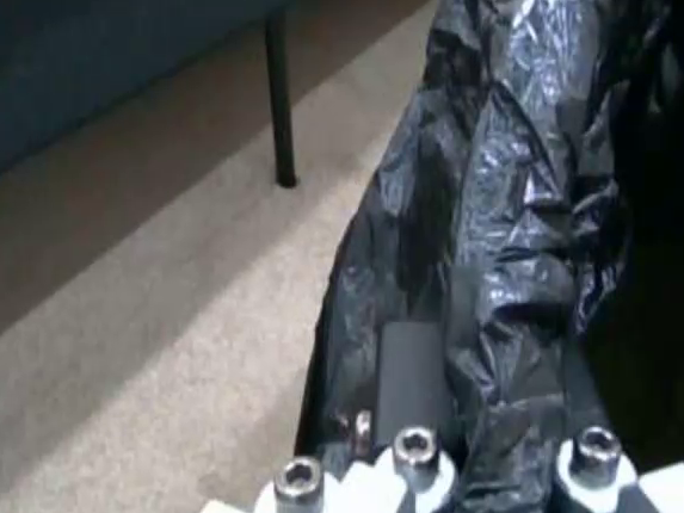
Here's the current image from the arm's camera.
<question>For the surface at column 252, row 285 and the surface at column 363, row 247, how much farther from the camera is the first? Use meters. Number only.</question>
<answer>0.525</answer>
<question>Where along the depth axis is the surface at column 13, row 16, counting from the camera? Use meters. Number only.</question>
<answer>0.432</answer>
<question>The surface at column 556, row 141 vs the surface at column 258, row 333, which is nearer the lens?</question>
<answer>surface at column 556, row 141</answer>
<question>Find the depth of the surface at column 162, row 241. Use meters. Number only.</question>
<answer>0.721</answer>
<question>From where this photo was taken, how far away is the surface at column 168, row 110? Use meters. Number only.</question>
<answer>0.908</answer>
